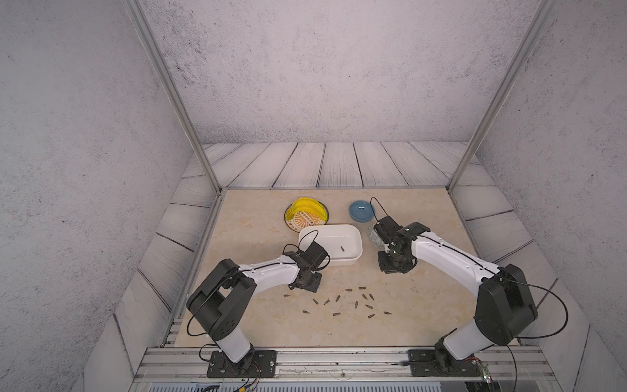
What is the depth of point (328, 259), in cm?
77.4
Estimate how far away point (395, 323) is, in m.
0.824
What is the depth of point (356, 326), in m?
0.822
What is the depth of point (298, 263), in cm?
65.7
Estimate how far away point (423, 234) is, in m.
0.607
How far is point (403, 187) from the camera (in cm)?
125.5
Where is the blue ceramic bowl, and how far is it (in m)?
(361, 211), 1.120 m
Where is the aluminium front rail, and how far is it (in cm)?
(507, 370), 73.9 cm
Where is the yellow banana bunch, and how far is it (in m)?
(311, 204), 1.085 m
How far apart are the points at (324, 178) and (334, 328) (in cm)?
67.9
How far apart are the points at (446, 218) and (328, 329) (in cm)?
71.4
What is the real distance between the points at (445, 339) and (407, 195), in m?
0.709
